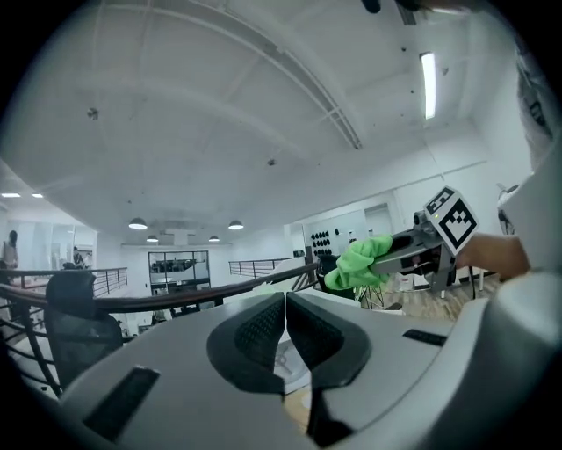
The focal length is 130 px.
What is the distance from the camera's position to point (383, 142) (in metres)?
2.393

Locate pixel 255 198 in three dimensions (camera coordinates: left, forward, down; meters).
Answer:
(0.994, 4.708, -1.003)

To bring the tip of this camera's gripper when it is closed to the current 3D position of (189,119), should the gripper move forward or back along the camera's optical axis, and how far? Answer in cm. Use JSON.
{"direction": "forward", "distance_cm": 161.6}

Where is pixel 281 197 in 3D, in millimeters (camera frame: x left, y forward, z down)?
(31, 4173, -909)

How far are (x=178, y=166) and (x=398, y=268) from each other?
404.4cm

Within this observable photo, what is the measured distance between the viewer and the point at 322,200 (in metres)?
3.378

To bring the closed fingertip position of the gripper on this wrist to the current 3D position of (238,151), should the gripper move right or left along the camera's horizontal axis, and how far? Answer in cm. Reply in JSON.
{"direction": "left", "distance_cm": 103.7}

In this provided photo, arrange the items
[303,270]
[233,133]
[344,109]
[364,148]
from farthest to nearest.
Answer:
1. [364,148]
2. [233,133]
3. [344,109]
4. [303,270]

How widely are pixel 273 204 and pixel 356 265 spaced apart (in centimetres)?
424.3

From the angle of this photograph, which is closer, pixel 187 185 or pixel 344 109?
pixel 344 109

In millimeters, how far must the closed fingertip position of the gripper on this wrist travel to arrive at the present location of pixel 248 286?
996

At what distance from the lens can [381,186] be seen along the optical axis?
2488 mm

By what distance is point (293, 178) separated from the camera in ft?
12.853

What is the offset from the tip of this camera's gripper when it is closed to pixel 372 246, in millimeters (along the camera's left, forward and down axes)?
(-145, 88, -18)

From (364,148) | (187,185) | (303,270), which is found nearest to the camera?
(303,270)

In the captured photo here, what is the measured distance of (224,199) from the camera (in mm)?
4384

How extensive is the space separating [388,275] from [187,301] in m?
0.988

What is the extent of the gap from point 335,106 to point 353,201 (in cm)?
206.2

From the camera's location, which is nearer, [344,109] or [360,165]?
[344,109]

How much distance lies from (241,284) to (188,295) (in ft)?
1.296

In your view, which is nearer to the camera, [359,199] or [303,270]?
[303,270]

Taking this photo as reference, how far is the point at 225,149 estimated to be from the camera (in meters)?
2.652

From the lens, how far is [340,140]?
274.5cm

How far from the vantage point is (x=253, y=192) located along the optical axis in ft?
14.831

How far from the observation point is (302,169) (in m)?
3.740

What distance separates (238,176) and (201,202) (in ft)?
5.808

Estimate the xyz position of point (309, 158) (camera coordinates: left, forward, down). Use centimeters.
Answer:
(-70.1, 317.8, -173.7)
